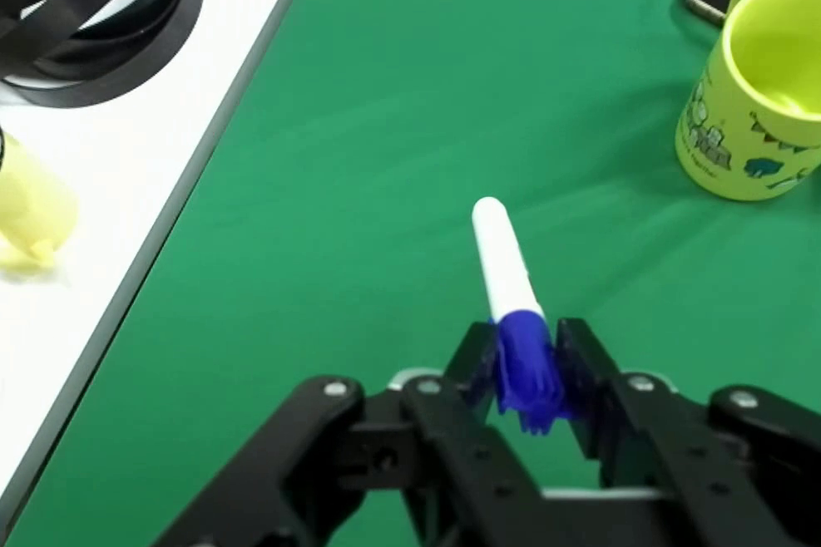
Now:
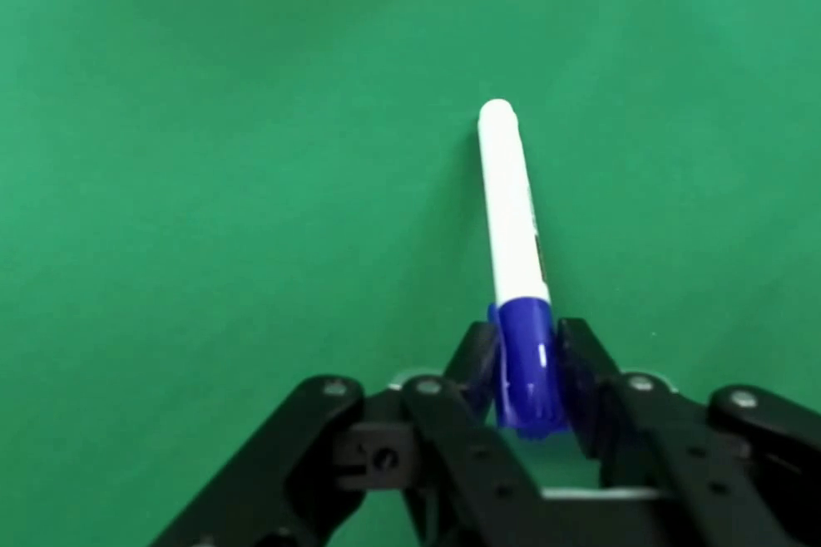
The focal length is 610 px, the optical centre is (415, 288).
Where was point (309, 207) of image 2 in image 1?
hidden
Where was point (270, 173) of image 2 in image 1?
hidden
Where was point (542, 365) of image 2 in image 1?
moved
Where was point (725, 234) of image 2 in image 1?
out of view
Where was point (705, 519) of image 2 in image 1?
on the gripper
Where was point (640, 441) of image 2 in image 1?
on the gripper
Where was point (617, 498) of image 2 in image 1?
on the gripper
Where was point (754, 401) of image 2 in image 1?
on the gripper
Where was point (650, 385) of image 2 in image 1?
on the gripper
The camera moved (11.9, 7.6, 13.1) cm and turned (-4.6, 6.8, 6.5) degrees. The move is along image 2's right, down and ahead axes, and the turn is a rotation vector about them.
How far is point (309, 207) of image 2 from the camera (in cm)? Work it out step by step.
Match in image 1: hidden, so can't triangulate
Estimated depth: about 23.6 cm
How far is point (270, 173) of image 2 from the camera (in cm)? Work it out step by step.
Match in image 1: hidden, so can't triangulate
Estimated depth: about 23.9 cm
